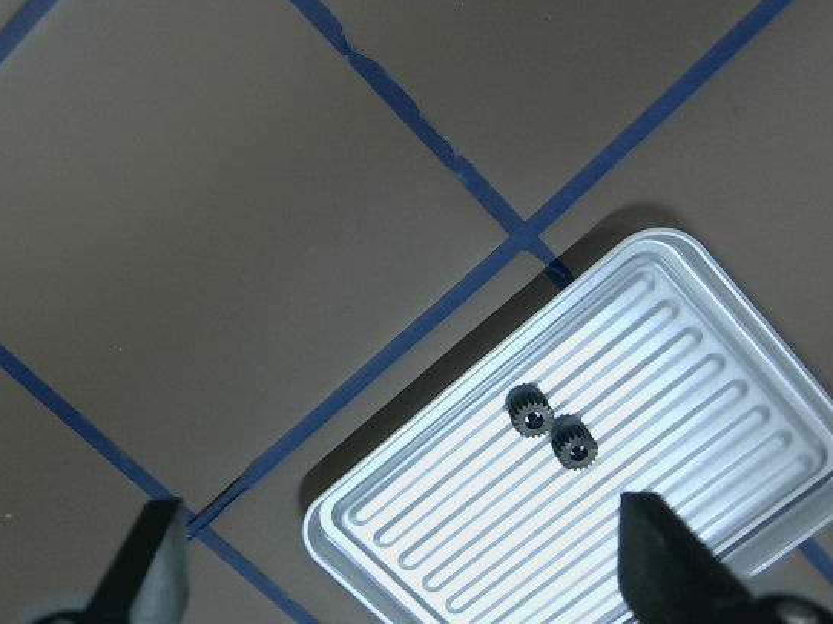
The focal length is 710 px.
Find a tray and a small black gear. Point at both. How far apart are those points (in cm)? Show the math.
Tray: at (459, 523), depth ≈ 39.4 cm
Small black gear: at (531, 413), depth ≈ 36.6 cm
Difference in the image plane ≈ 7.5 cm
Depth difference = 39.4 - 36.6 = 2.8 cm
Straight-line distance = √(difference in the image plane² + depth difference²) = √(7.5² + 2.8²) = 8.0 cm
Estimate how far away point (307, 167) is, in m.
0.35
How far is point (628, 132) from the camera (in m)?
0.34
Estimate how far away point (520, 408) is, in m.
0.36
